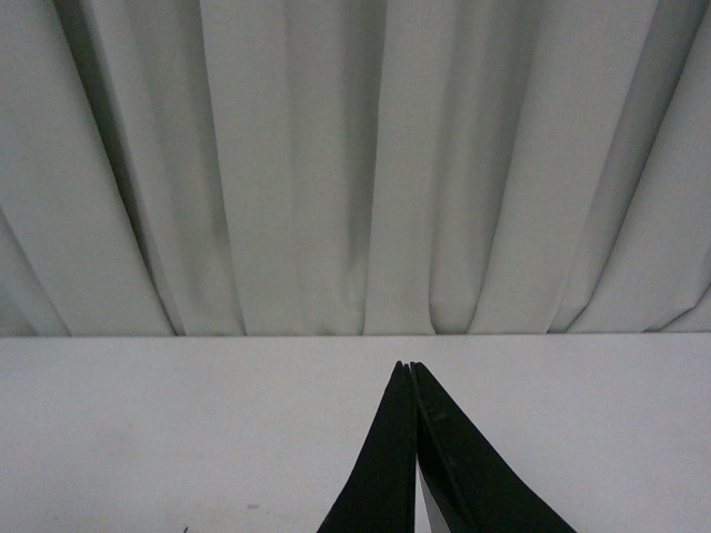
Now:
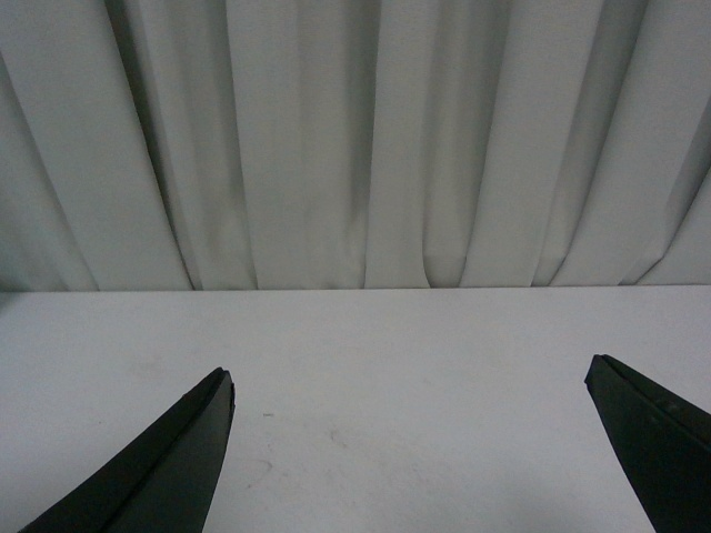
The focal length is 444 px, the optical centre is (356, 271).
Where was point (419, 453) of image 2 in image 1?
out of view
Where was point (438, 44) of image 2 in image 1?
[452, 76]
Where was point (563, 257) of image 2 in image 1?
[585, 303]
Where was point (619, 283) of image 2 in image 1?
[644, 330]
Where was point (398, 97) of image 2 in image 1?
[405, 136]
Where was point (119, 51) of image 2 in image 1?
[80, 79]
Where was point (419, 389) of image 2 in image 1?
hidden
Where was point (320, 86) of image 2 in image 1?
[314, 121]
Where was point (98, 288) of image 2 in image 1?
[69, 333]
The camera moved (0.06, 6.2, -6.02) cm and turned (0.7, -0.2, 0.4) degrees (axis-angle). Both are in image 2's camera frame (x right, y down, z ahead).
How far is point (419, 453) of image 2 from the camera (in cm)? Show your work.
Same point in image 1: out of view, so can't triangulate
Estimated depth ≈ 39.0 cm
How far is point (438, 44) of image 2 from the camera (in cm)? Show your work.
Same point in image 1: (452, 76)
Lens distortion: small
Corrected for the turn = (452, 76) rotated by (-0.7, 0.2, -0.4) degrees = (452, 82)
Shift in y = 82 - 44 = 38 px
Pixels from centre = 82 - 271 = -189 px
Depth = (focal length · move down - pixels from centre · move ahead) / shift = (444 · 6.2 - (-189) · (-6.02)) / 38 = (2752.8 - 1137.78) / 38 = 1615.02 / 38 = 42.5 cm
